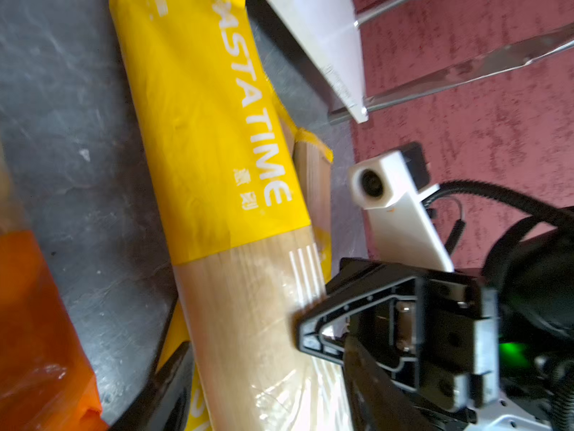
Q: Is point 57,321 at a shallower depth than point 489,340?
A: Yes.
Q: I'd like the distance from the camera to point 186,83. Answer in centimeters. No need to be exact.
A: 13
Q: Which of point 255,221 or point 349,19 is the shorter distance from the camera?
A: point 255,221
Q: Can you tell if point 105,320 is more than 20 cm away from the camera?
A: No.
